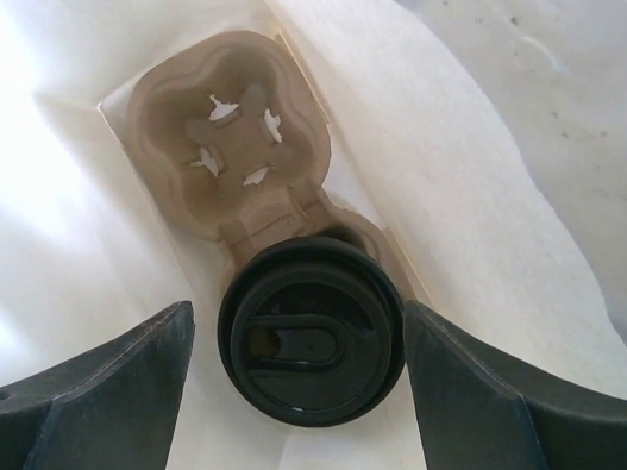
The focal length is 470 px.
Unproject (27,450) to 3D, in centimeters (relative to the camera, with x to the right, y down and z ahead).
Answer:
(-3.8, 2.8, 5.9)

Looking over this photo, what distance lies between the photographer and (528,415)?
6.7cm

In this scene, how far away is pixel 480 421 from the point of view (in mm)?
85

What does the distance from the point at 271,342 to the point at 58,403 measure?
123 mm

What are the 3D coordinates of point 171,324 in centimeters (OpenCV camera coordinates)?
(-3.8, 2.4, 12.4)

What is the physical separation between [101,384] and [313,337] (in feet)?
0.360

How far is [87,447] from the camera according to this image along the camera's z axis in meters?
0.075

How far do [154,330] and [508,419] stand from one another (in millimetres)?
81

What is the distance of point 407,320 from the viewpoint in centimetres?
14.3

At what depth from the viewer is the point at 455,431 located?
0.099 m

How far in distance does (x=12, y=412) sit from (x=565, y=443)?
0.070 m

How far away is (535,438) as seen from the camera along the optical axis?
0.065m

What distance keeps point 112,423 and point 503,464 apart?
0.070 m

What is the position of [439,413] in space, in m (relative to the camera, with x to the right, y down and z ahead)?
(0.030, 0.042, 0.110)

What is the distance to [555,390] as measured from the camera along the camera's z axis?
0.258 ft

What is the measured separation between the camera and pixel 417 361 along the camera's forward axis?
0.428ft

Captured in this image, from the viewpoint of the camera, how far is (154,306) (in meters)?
0.201
